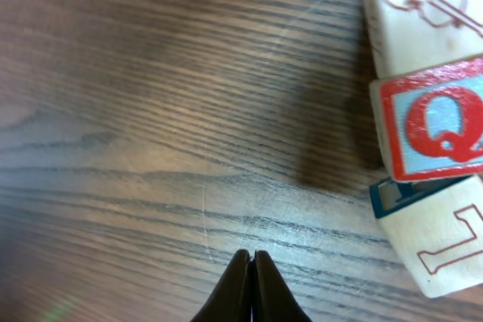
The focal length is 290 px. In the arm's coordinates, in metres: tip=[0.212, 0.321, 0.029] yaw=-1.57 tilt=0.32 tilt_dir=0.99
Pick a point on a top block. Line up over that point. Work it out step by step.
Top block: pixel (428, 32)
Where the gripper would land: (274, 216)
Error right in the image ≈ 0.044 m
Error up in the image ≈ 0.071 m
Image right, in the arm's axes = (cos(yaw), sin(yaw)) = (cos(-1.57), sin(-1.57)) = (0.001, -1.000)
Image up, in the arm's axes = (-sin(yaw), cos(yaw)) = (1.000, 0.001)
Move = error right × image right + error up × image up = 0.044 × (0.001, -1.000) + 0.071 × (1.000, 0.001) = (0.071, -0.044) m
New position = tip + move = (0.212, 0.321) + (0.071, -0.044) = (0.283, 0.277) m
Distance to move = √(0.071² + (-0.044)²) = 0.084 m
Lined up before moving (within 0.02 m)? 0.084 ≥ 0.02, so no
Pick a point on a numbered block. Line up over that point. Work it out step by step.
Numbered block: pixel (441, 219)
Where the gripper would land: (274, 216)
Error right in the image ≈ 0.054 m
Error up in the image ≈ 0.021 m
Image right, in the arm's axes = (cos(yaw), sin(yaw)) = (cos(-1.57), sin(-1.57)) = (0.001, -1.000)
Image up, in the arm's axes = (-sin(yaw), cos(yaw)) = (1.000, 0.001)
Move = error right × image right + error up × image up = 0.054 × (0.001, -1.000) + 0.021 × (1.000, 0.001) = (0.021, -0.054) m
New position = tip + move = (0.212, 0.321) + (0.021, -0.054) = (0.233, 0.267) m
Distance to move = √(0.021² + (-0.054)²) = 0.058 m
Lined up before moving (within 0.02 m)? 0.058 ≥ 0.02, so no
